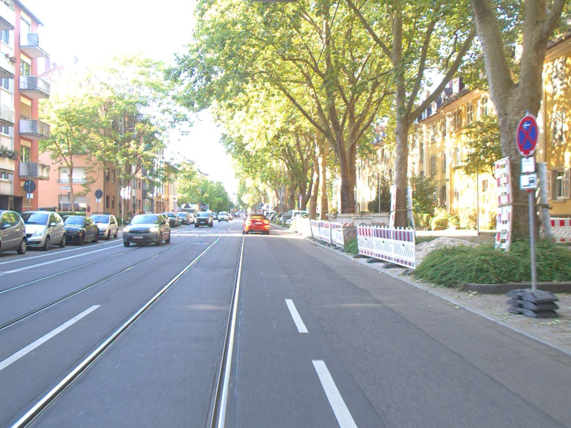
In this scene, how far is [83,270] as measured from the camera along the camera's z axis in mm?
16076

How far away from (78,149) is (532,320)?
52586 millimetres

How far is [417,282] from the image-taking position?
13904mm

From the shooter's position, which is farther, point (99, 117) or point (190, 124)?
point (190, 124)

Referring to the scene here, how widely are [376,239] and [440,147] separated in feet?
130

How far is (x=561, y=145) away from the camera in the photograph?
34120 millimetres

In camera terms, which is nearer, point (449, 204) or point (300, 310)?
point (300, 310)

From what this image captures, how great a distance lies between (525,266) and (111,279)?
29.5 feet

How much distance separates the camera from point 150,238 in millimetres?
27890

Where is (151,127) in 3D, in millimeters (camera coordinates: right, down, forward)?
(-13790, -8486, 61946)

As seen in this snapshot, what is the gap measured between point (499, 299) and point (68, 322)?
24.3 ft

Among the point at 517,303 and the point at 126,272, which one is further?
the point at 126,272

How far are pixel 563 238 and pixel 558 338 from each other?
6200mm

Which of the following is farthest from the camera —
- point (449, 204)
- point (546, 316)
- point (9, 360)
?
point (449, 204)

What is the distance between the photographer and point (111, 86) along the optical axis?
2258 inches

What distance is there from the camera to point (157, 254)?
72.8 feet

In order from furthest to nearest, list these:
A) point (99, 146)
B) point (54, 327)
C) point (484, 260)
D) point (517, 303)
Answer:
point (99, 146) > point (484, 260) > point (517, 303) > point (54, 327)

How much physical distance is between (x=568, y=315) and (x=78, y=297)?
8237 millimetres

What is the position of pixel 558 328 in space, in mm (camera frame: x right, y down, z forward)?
(3648, 1468, 8278)

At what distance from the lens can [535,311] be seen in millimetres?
9191

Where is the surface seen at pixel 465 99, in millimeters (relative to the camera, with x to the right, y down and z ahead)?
(14119, -8553, 48102)

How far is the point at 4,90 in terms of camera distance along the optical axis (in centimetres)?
3803

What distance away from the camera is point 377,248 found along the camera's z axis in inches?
775
